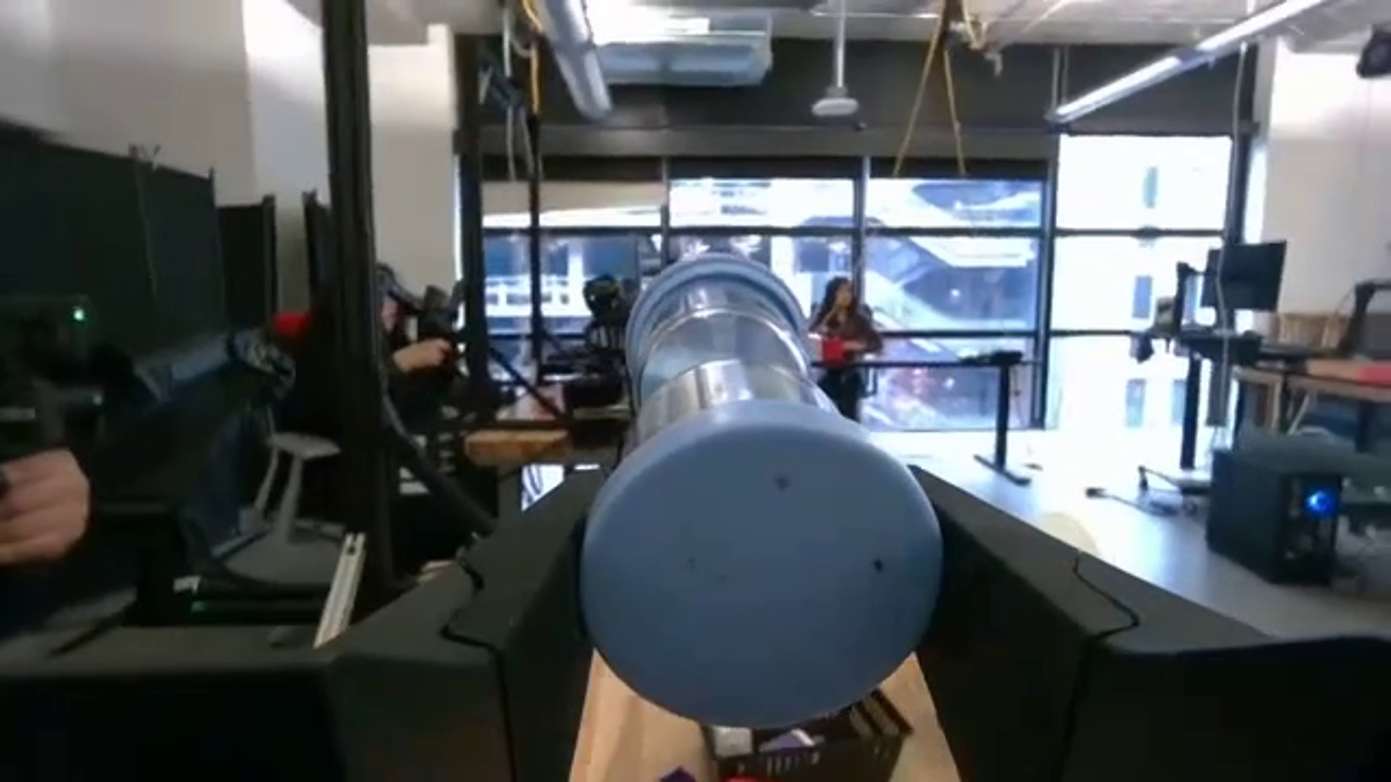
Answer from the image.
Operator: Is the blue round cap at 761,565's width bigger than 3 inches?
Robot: No
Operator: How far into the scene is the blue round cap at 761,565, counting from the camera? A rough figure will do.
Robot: 3 inches
